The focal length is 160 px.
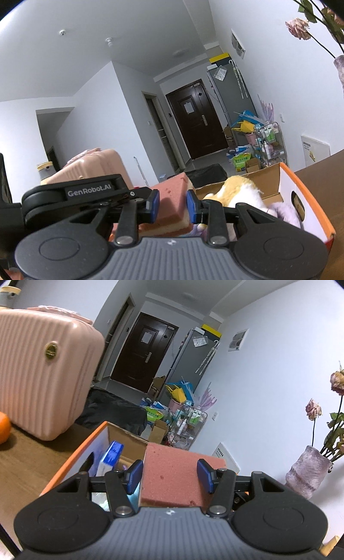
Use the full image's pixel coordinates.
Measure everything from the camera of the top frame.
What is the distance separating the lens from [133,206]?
89 millimetres

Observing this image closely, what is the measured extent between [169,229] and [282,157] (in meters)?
1.931

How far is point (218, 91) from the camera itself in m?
2.539

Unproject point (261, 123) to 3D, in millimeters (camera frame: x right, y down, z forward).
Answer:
(1156, -416, 1815)

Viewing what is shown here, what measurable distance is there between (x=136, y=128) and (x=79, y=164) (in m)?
2.385

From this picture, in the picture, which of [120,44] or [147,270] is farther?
[120,44]

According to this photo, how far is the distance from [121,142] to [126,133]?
0.200 m

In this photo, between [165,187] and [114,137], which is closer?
[165,187]

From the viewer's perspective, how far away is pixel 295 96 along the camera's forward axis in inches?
33.86

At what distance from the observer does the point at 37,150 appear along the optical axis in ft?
6.651

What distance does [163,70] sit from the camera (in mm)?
4010

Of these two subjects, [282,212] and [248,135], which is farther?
[248,135]

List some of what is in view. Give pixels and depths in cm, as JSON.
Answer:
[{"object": "suitcase", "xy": [94, 166], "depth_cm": 36.7}, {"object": "lilac plush", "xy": [286, 213], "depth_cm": 16.1}, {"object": "yellow-and-white plush toy", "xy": [240, 193], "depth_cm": 18.5}]

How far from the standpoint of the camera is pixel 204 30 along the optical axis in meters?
2.306

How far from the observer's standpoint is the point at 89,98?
2820 millimetres

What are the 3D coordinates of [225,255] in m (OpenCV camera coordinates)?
(0.019, 0.035, 0.047)

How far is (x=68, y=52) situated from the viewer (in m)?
1.646

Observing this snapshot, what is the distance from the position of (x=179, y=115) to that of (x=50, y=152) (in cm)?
397.1
